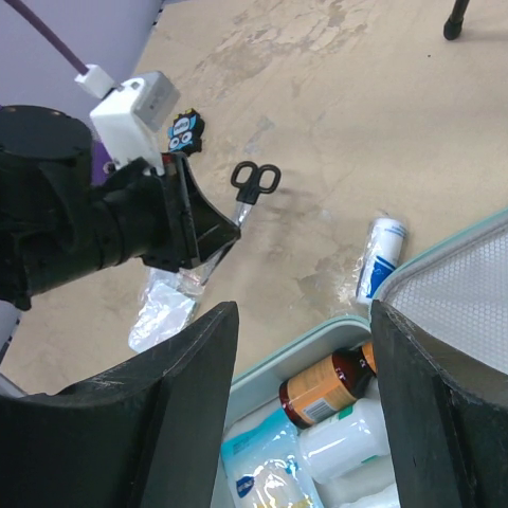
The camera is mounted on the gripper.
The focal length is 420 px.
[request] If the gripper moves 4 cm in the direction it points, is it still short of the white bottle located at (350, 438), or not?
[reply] Nope
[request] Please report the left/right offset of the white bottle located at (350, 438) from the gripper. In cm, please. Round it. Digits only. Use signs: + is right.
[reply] 4
